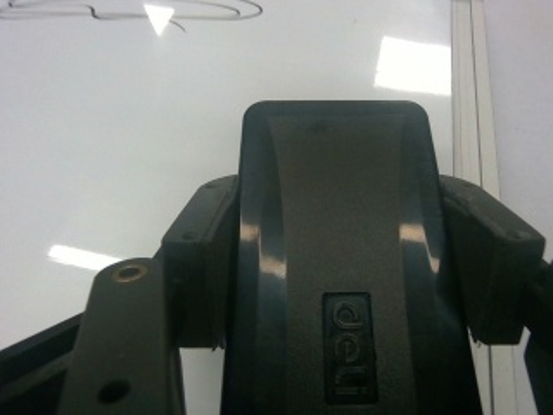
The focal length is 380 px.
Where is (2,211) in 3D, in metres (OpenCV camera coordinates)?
(-0.106, 0.002, 0.155)

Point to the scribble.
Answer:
[123,9]

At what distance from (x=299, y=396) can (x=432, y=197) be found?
50 mm

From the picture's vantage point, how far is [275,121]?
9.5 cm

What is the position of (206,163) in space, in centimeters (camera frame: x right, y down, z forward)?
(-2.9, -1.9, 16.1)

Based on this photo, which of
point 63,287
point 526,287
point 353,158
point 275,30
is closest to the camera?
point 526,287

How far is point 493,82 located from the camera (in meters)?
0.18

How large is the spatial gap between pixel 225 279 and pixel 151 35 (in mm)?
172

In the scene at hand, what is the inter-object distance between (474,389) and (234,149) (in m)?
0.13

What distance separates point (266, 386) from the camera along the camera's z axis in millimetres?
69

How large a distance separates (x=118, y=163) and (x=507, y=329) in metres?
0.15

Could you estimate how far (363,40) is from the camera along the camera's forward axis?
193 millimetres

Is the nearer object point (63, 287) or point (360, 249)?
point (360, 249)

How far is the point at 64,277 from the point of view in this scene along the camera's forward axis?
0.14m

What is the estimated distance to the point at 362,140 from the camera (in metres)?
0.09

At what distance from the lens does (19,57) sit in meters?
0.20

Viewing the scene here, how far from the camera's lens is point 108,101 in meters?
0.18

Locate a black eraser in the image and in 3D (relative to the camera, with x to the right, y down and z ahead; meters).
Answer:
(336, 260), at (0.012, 0.011, 0.077)

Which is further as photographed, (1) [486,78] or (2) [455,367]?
(1) [486,78]
